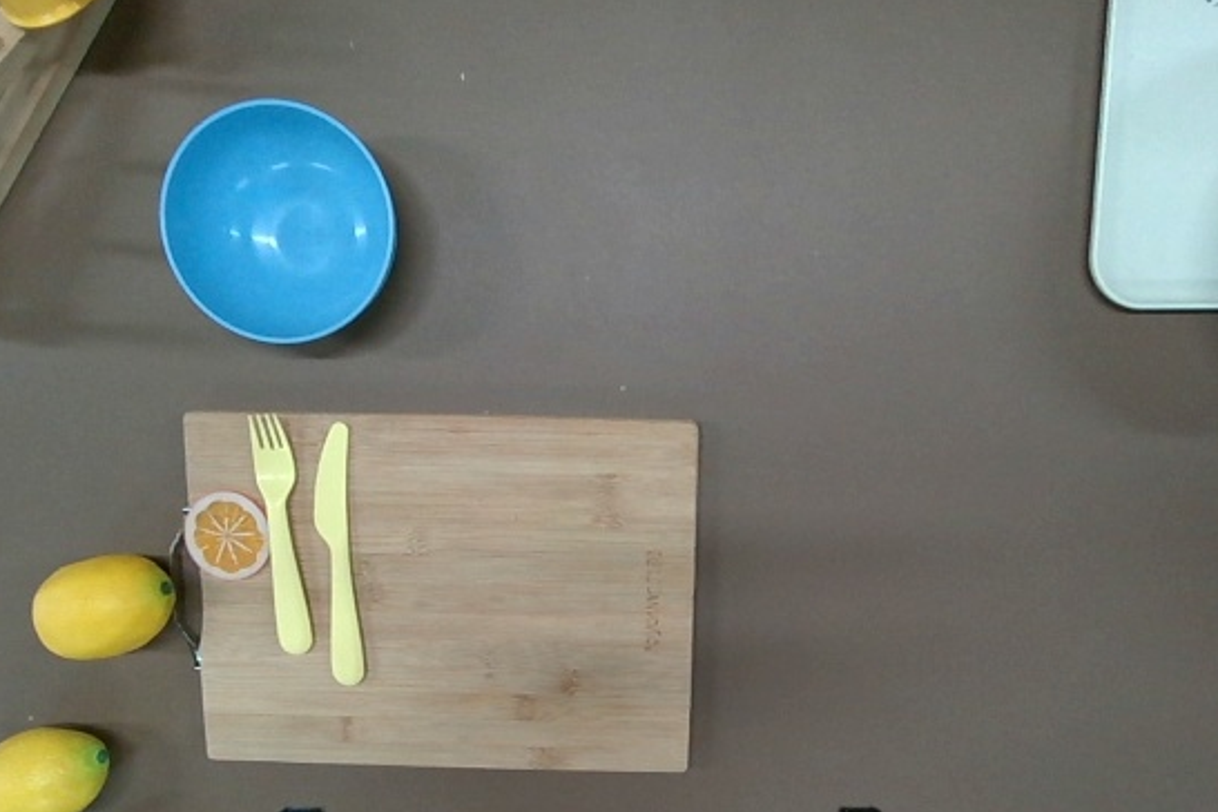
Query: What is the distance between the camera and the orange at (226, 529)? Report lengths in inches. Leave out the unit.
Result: 21.8
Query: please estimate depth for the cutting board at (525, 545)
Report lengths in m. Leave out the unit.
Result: 0.560
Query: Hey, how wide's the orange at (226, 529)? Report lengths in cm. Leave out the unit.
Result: 5.2
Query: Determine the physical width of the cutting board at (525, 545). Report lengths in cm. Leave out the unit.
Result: 32.2
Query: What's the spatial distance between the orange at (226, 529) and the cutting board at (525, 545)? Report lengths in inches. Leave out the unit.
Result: 7.6
